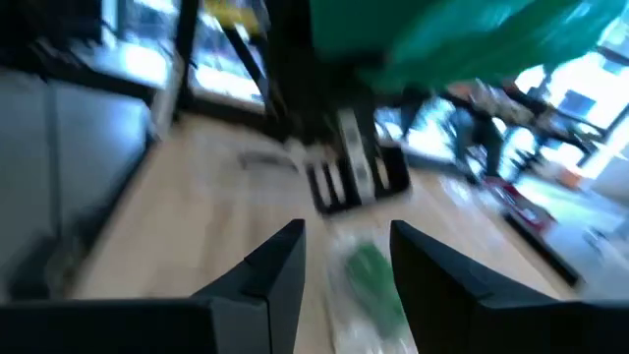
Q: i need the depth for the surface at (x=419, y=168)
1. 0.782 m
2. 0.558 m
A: 1.
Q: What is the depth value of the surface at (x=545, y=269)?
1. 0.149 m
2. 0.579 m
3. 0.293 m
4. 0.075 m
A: 2.
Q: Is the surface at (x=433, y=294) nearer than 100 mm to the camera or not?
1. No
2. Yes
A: 2.
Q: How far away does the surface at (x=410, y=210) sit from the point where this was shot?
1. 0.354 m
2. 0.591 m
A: 2.
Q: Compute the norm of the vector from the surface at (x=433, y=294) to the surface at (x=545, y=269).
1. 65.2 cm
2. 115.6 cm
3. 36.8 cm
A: 1.
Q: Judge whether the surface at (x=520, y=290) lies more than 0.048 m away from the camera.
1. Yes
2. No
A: 1.
